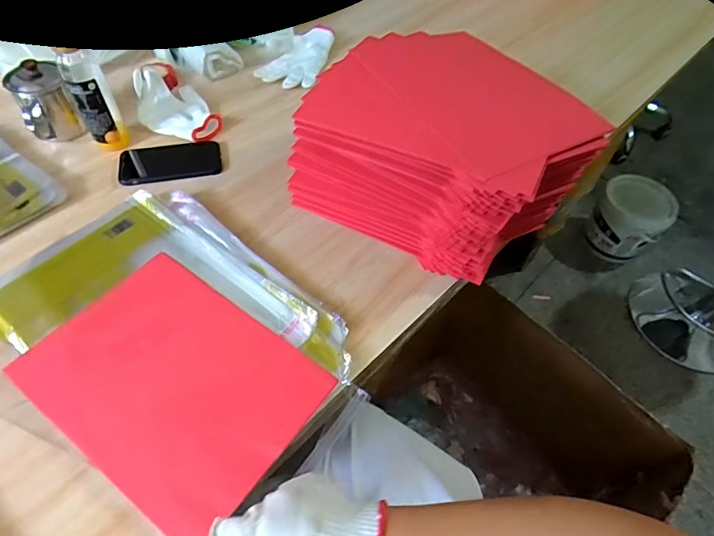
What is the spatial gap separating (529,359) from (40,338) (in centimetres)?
86.0

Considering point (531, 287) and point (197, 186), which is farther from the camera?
point (531, 287)

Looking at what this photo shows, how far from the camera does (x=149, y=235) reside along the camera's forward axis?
601 mm

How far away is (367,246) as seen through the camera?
624mm

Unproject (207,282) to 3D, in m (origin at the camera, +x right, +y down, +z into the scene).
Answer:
(-0.187, 0.019, 0.568)

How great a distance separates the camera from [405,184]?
546mm

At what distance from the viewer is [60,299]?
0.54 meters

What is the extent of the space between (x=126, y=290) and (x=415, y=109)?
1.401 feet

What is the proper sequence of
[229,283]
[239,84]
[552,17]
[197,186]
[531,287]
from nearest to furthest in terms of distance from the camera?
[229,283]
[197,186]
[239,84]
[552,17]
[531,287]

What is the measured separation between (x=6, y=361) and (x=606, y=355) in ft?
4.80

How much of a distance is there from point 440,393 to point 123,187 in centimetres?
97.1

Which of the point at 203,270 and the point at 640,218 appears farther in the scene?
the point at 640,218

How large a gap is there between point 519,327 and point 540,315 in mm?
630

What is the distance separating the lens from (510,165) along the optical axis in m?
0.48

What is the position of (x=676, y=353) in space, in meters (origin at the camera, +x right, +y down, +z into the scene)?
(1.074, 0.286, 1.494)

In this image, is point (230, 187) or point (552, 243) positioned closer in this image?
point (230, 187)

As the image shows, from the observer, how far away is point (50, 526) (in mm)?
416

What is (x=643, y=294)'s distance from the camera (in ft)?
4.85

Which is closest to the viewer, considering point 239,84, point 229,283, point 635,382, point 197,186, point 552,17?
point 229,283

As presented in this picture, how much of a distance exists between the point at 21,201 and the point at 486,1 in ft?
3.48

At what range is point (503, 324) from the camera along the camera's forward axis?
97.4 centimetres

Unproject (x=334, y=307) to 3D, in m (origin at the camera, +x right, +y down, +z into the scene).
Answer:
(-0.028, 0.050, 0.568)

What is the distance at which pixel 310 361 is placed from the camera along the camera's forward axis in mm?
510
